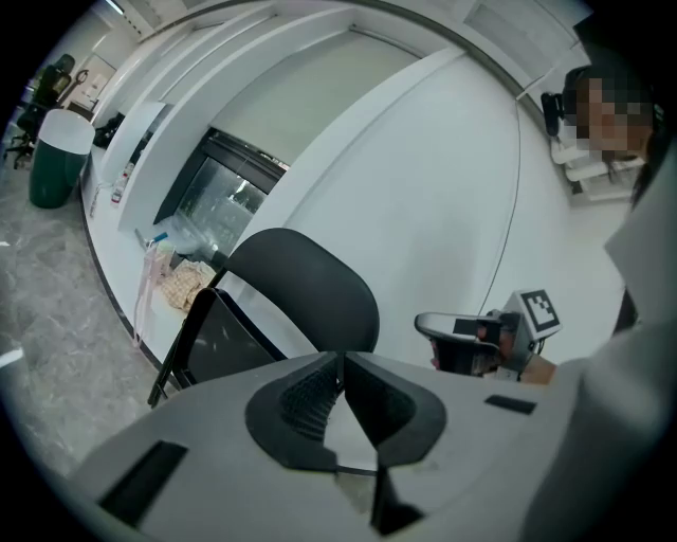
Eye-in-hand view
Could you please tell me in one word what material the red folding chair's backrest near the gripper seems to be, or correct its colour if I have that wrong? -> Black
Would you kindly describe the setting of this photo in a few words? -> An indoor room with white walls
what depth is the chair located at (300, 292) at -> 0.36 metres.
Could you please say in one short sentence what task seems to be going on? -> A person seems to be handling hand-held grippers, but no specific task is clear.
